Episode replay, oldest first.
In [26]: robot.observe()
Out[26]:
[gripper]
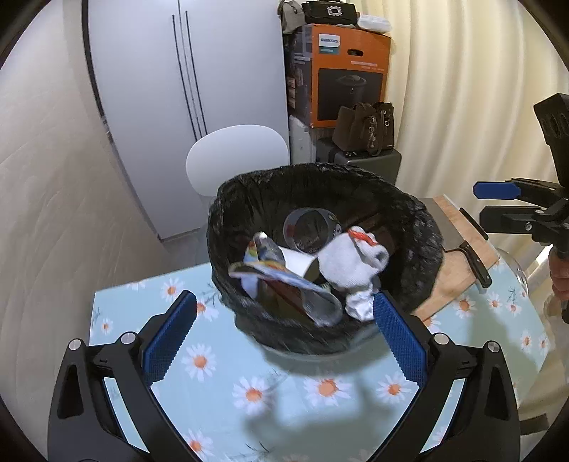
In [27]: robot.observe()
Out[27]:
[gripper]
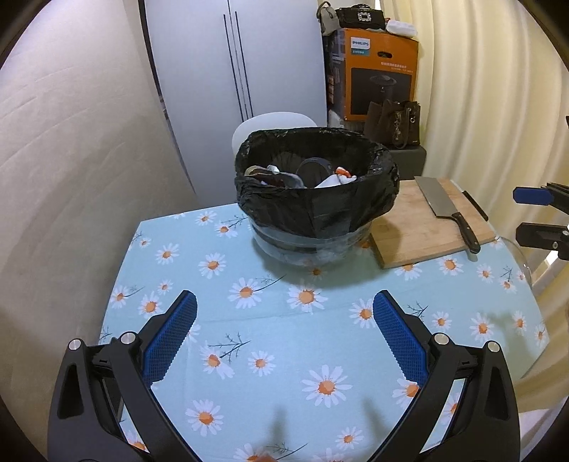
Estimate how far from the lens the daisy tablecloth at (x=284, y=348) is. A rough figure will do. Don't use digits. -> thirty centimetres
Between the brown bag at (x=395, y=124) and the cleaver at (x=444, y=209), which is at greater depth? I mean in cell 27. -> the brown bag
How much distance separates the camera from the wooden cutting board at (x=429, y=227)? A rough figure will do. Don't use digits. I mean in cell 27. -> forty centimetres
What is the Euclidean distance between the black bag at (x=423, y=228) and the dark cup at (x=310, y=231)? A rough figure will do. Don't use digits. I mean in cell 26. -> twenty-one centimetres
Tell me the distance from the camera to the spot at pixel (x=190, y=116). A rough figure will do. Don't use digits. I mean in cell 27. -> one hundred thirteen centimetres
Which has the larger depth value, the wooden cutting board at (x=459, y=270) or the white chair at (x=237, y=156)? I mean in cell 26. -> the white chair
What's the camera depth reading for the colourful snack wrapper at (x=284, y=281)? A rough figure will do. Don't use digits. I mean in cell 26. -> seventeen centimetres
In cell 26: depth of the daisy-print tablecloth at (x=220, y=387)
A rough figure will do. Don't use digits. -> twenty-five centimetres
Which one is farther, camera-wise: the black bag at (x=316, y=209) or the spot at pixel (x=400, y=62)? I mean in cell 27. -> the spot at pixel (x=400, y=62)
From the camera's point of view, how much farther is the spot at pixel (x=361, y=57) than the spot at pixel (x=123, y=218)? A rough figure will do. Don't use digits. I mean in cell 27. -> twenty-four centimetres
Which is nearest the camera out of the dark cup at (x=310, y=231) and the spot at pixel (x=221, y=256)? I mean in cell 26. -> the spot at pixel (x=221, y=256)
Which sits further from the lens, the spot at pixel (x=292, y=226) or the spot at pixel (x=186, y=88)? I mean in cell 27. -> the spot at pixel (x=186, y=88)
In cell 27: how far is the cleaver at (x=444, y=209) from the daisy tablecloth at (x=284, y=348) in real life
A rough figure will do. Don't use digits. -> forty-seven centimetres
